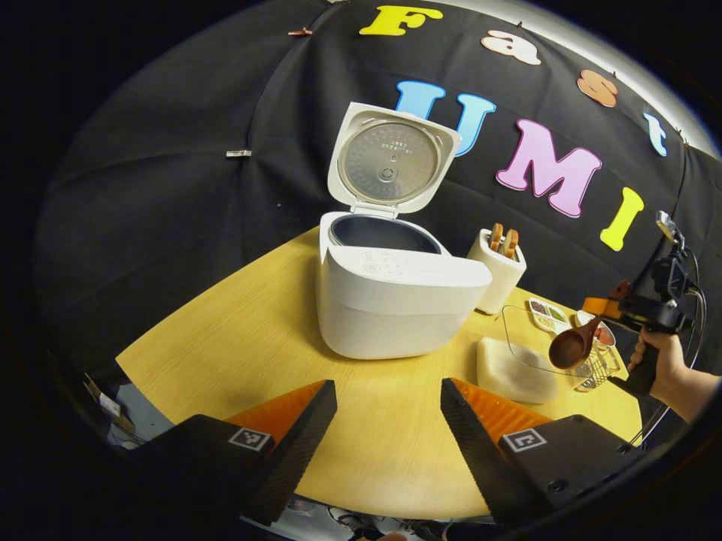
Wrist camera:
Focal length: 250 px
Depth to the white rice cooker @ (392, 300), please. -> 25.7 cm
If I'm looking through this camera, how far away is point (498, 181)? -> 63.2 cm
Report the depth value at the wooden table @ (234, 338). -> 32.9 cm
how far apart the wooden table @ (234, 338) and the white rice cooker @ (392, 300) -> 26.0 cm
